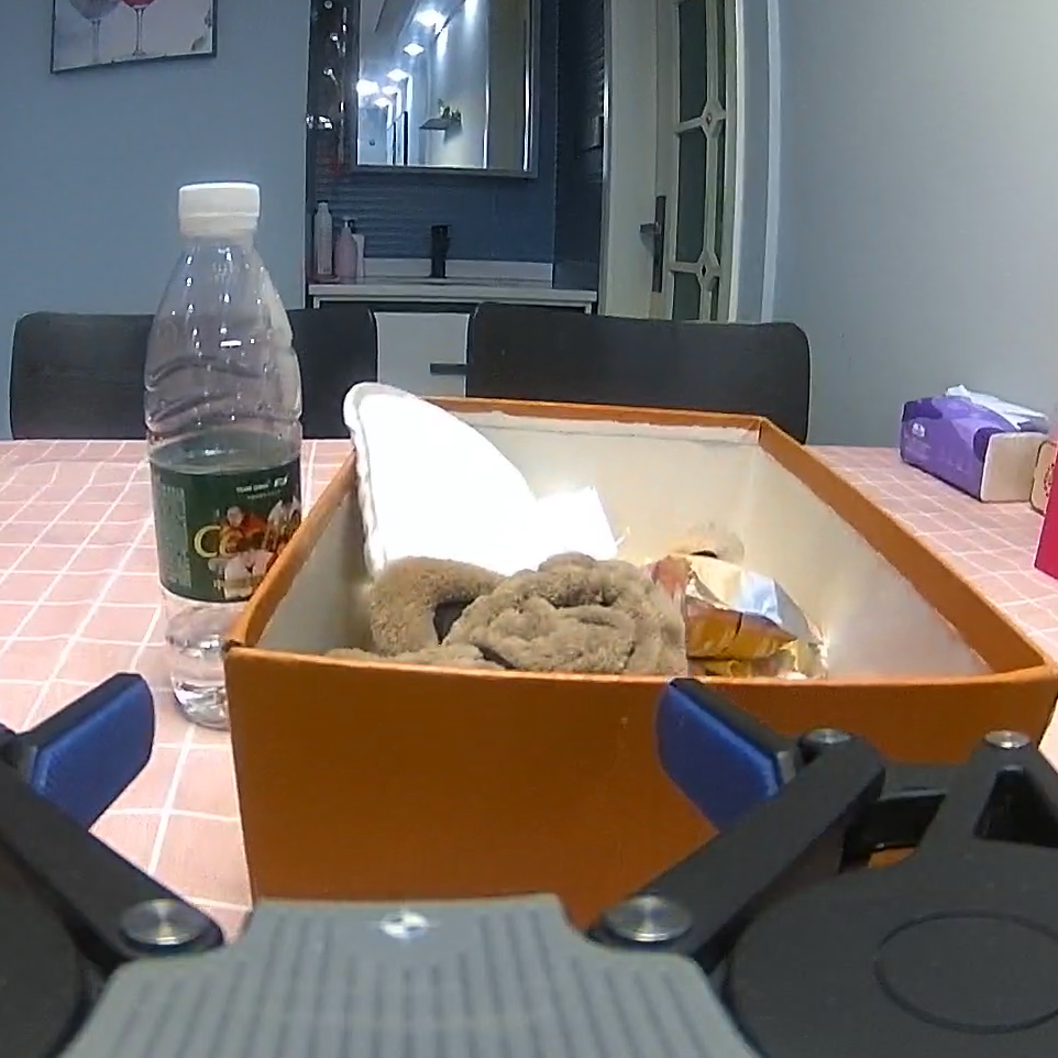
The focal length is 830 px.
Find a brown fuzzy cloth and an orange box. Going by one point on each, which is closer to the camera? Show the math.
Brown fuzzy cloth: at (576, 612), depth ~ 25.4 cm
Orange box: at (381, 781), depth ~ 17.8 cm
Compare the depths: 17.8 < 25.4
Closer: orange box
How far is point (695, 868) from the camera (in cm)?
6.3
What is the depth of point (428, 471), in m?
0.355
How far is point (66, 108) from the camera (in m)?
1.862
